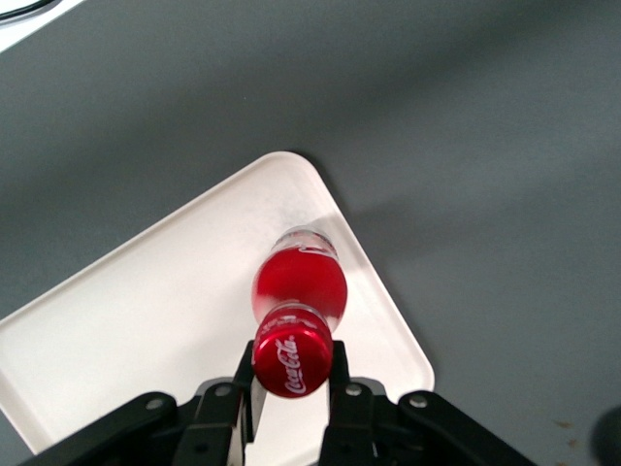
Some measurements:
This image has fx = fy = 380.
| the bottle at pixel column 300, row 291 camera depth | 175 millimeters. |
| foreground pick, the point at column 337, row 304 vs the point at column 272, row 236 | The point at column 337, row 304. |
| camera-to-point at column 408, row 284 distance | 332 millimeters. |
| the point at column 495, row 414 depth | 348 millimeters. |
